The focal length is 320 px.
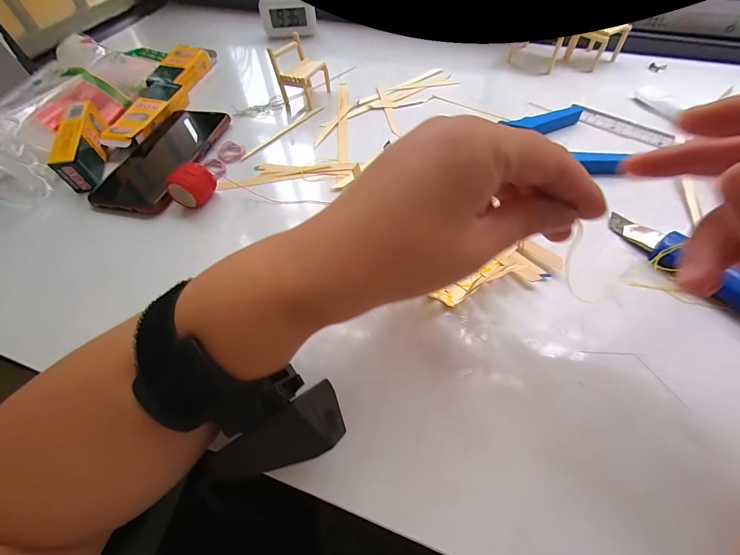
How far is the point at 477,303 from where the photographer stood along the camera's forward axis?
0.245 m

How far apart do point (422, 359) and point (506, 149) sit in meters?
0.149

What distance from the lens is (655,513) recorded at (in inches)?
6.79

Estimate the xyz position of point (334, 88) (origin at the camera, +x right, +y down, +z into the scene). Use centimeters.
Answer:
(-4.8, -25.5, 42.9)

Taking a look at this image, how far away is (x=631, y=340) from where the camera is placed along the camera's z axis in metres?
0.226

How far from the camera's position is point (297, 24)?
51.3 cm

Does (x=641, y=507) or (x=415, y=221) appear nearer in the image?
(x=415, y=221)

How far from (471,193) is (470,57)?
0.487 meters

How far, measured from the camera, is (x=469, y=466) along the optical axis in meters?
0.186

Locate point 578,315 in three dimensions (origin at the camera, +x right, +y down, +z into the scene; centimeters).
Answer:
(15.6, 2.8, 23.7)

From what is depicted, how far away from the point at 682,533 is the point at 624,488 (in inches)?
1.10

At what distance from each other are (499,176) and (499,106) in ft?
1.110

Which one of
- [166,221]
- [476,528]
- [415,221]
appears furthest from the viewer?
[166,221]

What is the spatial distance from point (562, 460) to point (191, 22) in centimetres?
89.8

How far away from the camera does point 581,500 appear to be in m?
0.177

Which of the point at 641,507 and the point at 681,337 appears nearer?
the point at 641,507

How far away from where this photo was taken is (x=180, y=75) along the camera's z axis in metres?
0.418

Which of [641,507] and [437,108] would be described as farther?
[437,108]

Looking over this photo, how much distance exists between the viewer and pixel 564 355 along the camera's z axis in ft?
0.728

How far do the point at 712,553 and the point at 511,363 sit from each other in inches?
4.88

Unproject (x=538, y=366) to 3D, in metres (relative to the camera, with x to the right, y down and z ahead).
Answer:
(0.115, 0.061, 0.218)

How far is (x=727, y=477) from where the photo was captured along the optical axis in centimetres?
17.7

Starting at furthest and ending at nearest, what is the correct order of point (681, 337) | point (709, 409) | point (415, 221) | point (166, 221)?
point (166, 221)
point (681, 337)
point (709, 409)
point (415, 221)
